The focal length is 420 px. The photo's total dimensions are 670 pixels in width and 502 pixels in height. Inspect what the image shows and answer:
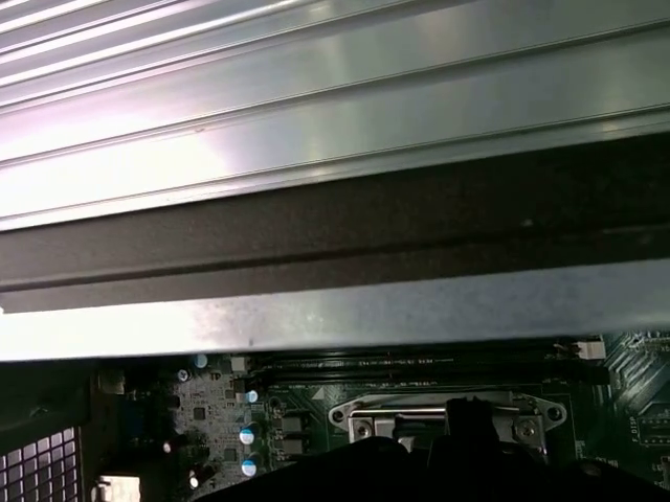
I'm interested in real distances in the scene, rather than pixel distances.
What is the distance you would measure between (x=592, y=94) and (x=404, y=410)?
16.7cm

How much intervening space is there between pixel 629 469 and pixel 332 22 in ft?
0.832

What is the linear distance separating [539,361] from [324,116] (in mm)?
160

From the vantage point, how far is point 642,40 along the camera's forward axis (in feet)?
0.597

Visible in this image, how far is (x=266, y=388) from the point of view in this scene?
0.205 metres

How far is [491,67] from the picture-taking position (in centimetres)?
20.1

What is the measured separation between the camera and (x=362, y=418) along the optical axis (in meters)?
0.188

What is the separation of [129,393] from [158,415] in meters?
0.019

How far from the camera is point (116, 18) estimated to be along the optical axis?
268 millimetres

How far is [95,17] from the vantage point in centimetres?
27.3

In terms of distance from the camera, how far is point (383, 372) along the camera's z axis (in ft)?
0.627

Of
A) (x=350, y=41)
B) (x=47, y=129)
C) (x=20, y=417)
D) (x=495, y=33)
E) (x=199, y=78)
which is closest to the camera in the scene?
(x=20, y=417)

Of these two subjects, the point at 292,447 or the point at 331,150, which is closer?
the point at 292,447

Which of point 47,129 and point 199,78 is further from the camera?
point 47,129

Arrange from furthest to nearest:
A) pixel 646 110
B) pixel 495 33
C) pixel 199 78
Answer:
pixel 199 78 → pixel 495 33 → pixel 646 110

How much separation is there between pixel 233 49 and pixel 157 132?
0.068 m

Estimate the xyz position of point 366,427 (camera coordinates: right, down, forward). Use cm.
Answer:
(1.5, 7.6, 18.7)

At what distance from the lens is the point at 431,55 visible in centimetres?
21.0

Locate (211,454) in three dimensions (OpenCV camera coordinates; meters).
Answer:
(-0.062, 0.101, 0.213)

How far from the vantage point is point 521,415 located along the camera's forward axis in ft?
0.565

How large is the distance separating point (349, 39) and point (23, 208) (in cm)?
24.4

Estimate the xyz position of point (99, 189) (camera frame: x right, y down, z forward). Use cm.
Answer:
(-14.9, -4.4, 26.4)
